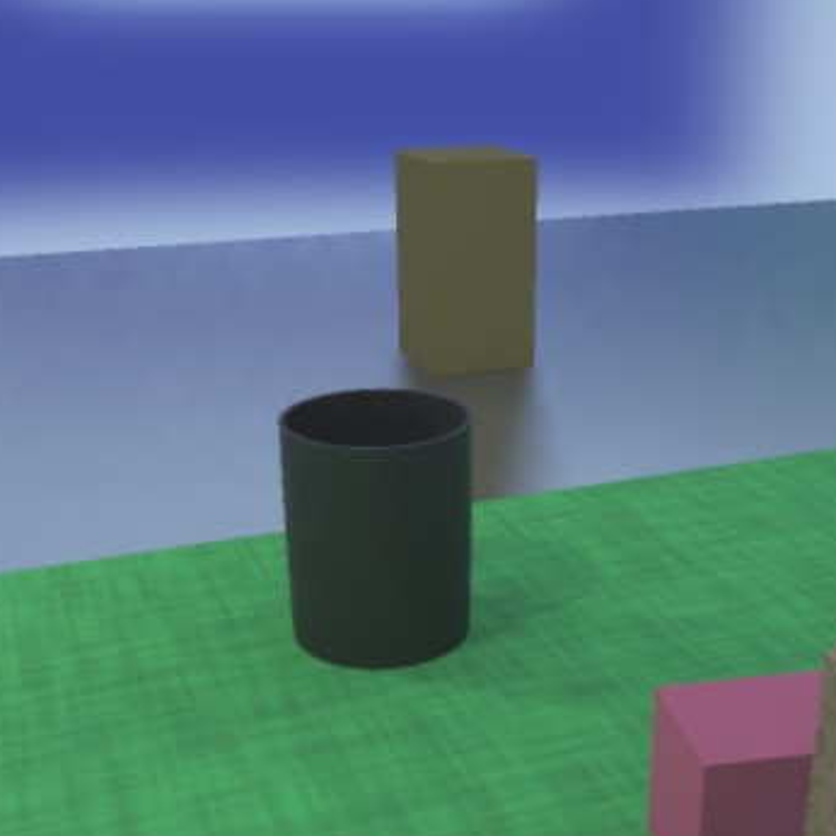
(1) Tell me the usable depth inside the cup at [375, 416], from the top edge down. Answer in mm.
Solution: 66 mm
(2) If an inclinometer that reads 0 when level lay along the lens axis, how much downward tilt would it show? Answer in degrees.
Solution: 18 deg
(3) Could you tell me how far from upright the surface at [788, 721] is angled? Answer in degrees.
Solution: 90 deg
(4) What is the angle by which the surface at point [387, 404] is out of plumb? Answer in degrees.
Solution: 0 deg
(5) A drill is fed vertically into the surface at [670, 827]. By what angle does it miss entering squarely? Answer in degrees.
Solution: 90 deg
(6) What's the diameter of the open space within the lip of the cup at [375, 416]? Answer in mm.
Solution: 53 mm
